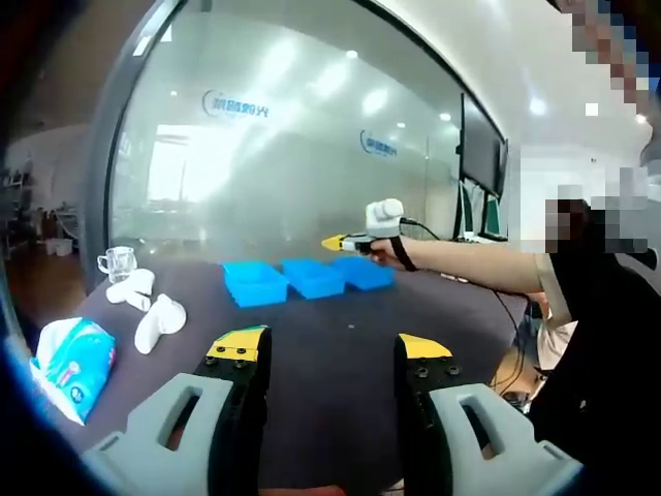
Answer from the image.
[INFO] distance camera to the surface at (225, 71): 51 cm.
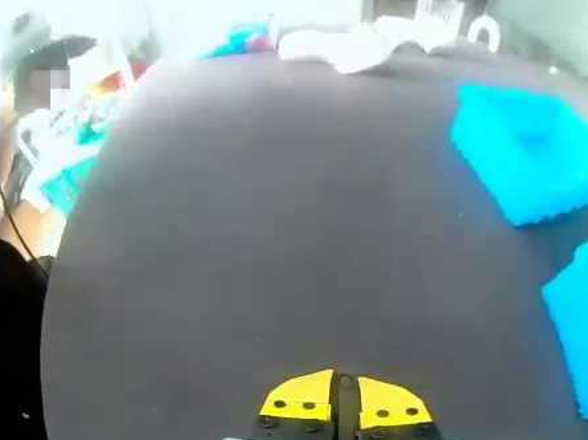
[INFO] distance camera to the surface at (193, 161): 23 cm.
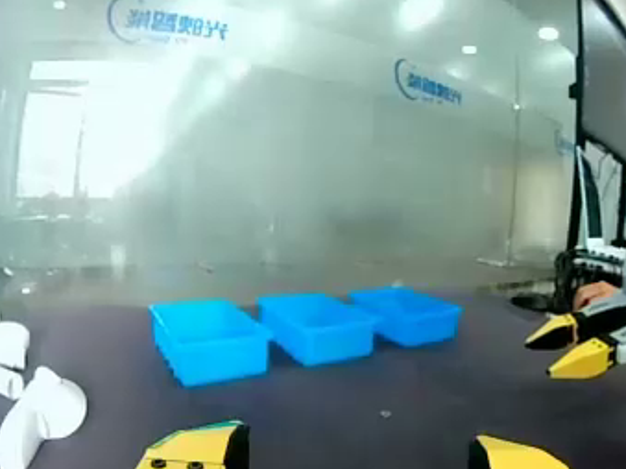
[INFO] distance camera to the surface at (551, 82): 121 cm.
